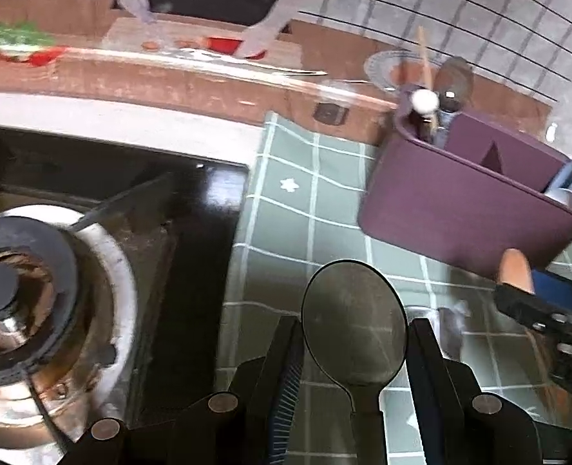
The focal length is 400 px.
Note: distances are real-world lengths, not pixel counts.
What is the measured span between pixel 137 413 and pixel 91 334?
0.058 m

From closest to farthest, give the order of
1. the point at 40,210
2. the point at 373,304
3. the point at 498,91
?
the point at 373,304
the point at 40,210
the point at 498,91

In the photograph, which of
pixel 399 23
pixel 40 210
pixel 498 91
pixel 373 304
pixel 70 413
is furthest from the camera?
pixel 498 91

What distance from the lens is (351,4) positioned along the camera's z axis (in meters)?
0.315

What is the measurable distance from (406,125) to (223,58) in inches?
7.80

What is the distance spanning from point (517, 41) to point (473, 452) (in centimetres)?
39.3

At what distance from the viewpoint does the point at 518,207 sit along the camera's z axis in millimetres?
263

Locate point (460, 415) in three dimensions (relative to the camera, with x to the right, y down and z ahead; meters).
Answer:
(0.035, 0.039, 0.071)

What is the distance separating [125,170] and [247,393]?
0.937 feet

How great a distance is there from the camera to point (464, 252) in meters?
0.313

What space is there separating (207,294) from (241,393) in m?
0.183

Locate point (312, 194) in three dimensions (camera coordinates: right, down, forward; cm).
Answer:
(2.3, -3.3, 34.7)

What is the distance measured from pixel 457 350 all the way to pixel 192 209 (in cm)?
23.2

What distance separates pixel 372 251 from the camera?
32.3 cm

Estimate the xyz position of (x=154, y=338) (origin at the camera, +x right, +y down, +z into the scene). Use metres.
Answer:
(-0.084, 0.066, 0.235)

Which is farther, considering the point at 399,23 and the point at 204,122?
the point at 204,122

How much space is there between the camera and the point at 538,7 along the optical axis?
0.923 ft

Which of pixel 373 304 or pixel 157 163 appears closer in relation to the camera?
pixel 373 304

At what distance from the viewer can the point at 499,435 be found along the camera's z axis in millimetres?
61

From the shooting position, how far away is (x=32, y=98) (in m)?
0.374

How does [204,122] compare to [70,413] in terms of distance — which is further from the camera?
[204,122]

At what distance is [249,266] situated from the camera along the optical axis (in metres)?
0.282

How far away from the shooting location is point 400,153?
0.878 ft
